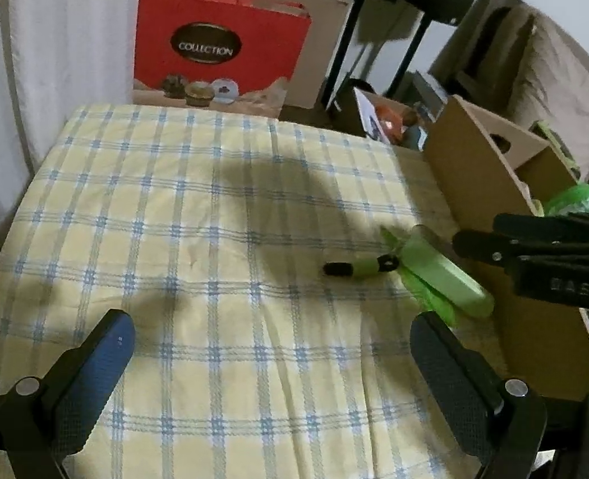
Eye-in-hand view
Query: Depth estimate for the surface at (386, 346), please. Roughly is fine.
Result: Approximately 24 cm
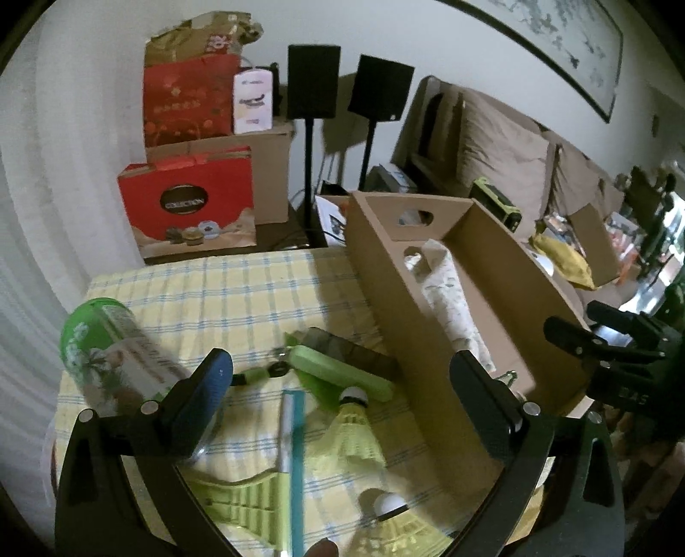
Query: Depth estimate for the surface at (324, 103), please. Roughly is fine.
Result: Approximately 60 cm
